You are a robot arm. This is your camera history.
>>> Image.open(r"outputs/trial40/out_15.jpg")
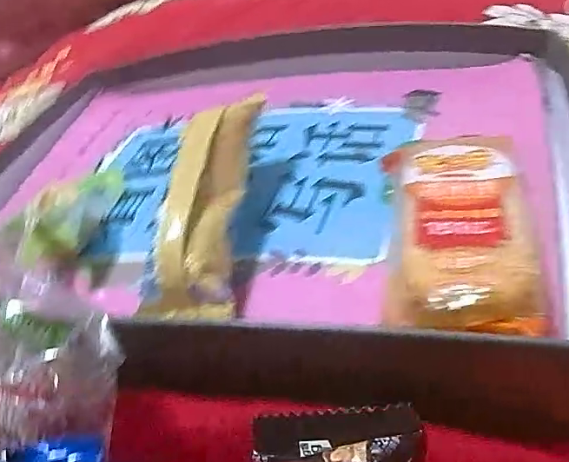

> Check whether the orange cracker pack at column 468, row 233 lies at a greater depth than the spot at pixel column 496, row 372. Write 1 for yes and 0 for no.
1
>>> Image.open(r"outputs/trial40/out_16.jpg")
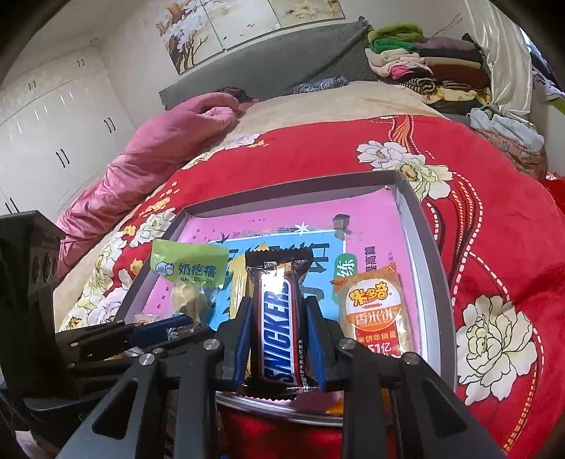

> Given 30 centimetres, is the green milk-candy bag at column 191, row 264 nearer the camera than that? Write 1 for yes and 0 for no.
1
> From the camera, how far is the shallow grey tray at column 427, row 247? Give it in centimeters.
Approximately 13.9 centimetres.
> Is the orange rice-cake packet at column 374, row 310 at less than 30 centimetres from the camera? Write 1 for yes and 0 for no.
1
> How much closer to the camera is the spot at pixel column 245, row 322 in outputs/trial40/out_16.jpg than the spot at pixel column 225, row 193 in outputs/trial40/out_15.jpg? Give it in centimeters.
9.0 centimetres.
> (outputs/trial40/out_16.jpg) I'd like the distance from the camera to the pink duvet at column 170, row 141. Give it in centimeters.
Approximately 62.7 centimetres.
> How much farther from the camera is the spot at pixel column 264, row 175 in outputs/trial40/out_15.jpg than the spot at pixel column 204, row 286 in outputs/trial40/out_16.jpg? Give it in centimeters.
3.2 centimetres.
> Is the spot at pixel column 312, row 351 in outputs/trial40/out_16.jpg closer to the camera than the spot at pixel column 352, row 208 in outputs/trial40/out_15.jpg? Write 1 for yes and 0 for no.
1
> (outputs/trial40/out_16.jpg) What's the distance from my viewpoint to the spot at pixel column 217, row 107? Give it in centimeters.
Approximately 98.1 centimetres.
